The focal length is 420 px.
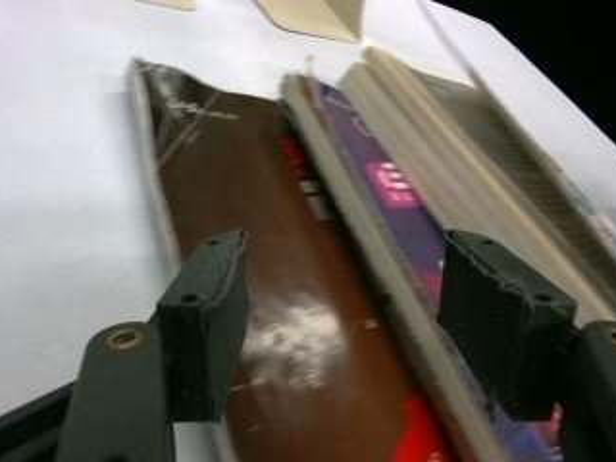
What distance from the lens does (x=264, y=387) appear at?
4.85 inches

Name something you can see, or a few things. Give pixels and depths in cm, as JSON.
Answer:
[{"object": "brown cover", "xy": [289, 280], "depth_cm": 15.2}]

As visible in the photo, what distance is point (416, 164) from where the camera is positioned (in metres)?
0.193

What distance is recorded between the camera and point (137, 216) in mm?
145

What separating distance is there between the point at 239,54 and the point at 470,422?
22.0 centimetres

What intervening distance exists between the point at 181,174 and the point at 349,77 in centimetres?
11.4

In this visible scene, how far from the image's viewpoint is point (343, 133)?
0.620 feet

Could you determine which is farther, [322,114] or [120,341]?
[322,114]

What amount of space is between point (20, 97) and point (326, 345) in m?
0.144

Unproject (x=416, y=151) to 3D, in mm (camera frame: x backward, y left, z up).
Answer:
(-194, -51, 37)

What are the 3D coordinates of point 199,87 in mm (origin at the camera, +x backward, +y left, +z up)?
(-192, 50, 66)

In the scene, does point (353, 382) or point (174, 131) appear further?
point (174, 131)

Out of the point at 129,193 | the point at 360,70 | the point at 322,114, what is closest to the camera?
the point at 129,193

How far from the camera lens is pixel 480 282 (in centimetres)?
8.3

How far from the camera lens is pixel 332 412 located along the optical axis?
12.8cm

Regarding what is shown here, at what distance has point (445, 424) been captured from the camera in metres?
0.136

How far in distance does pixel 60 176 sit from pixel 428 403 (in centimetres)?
14.9

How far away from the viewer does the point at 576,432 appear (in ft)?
0.207
